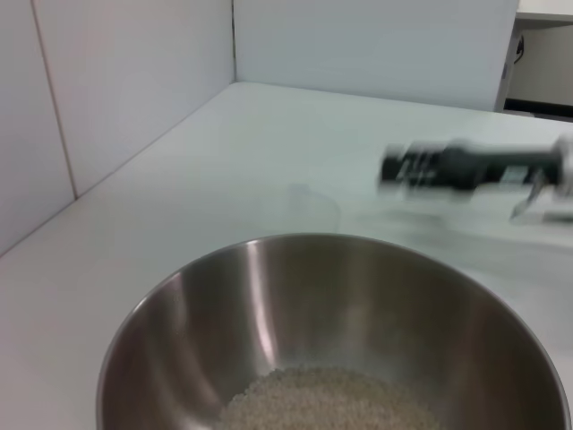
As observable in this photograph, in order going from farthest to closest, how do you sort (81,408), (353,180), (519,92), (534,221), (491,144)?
(519,92) > (491,144) > (353,180) > (534,221) > (81,408)

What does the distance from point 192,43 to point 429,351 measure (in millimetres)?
529

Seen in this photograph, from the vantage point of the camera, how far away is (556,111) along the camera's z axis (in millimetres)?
1902

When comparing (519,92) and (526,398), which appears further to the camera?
(519,92)

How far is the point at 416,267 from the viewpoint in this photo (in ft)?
1.150

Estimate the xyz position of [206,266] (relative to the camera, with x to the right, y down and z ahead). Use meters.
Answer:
(-0.046, 0.031, 0.342)

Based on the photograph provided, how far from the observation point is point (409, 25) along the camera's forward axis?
2.453ft

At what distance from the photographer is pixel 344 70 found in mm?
811

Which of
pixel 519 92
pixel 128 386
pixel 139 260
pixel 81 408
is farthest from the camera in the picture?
pixel 519 92

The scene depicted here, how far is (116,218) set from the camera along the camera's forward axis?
542 mm

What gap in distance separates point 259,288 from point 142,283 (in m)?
0.138

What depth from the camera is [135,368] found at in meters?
0.288

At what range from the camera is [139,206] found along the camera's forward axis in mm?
560

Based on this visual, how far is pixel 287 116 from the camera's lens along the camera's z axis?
0.760 m

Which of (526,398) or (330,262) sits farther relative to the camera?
(330,262)

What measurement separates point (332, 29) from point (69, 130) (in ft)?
1.368

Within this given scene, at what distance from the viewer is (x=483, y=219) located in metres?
0.540

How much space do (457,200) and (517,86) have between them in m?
1.471

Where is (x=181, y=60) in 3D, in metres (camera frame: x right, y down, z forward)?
(-0.127, -0.201, 0.702)

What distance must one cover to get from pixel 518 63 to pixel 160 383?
1.801 m

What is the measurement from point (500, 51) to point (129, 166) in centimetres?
50.2

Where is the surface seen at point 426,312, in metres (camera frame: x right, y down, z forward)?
(0.093, 0.061, 0.350)

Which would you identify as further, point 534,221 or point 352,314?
point 534,221
